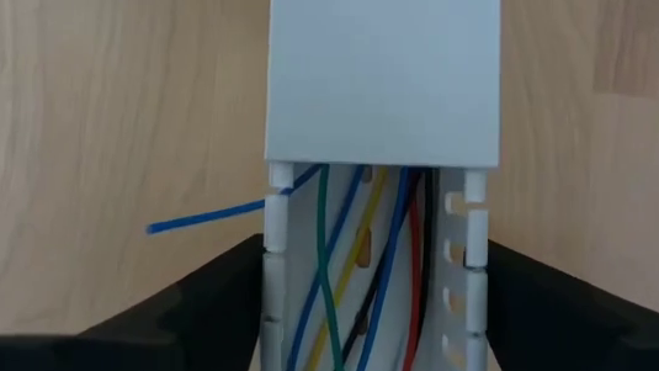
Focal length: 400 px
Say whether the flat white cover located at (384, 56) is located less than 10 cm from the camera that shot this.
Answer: yes
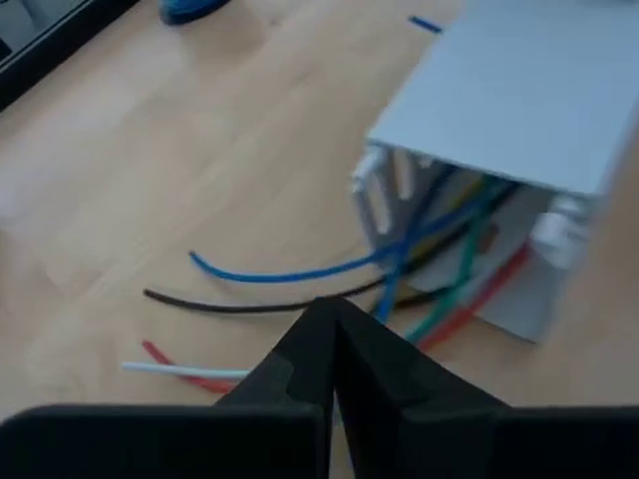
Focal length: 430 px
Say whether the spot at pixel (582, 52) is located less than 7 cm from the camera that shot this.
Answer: no
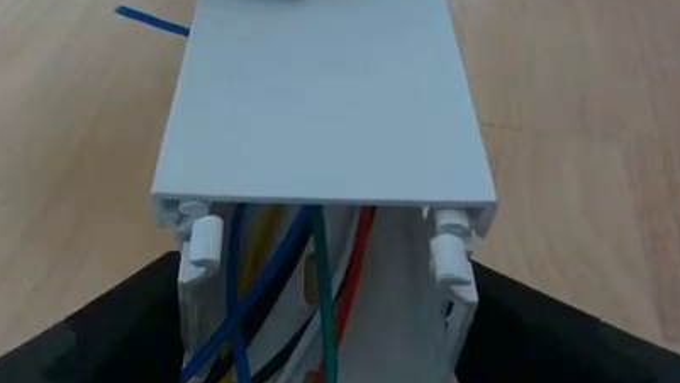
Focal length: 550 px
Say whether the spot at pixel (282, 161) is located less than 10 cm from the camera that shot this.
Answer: yes
